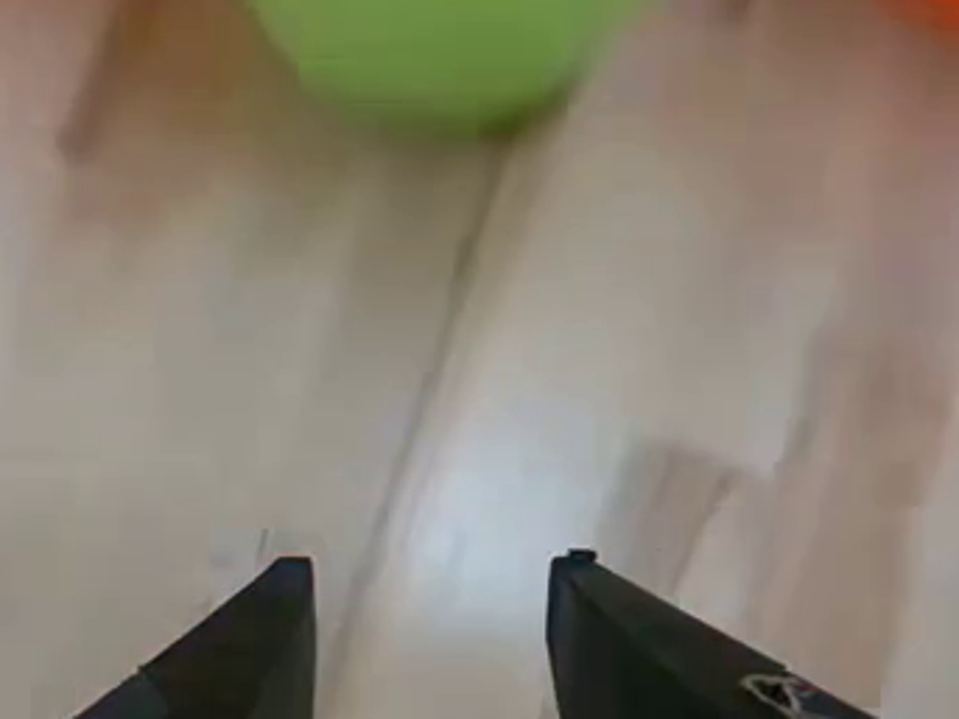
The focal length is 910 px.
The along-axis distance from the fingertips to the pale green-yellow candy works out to 11.8 cm.
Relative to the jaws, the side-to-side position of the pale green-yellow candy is 0.9 cm right.
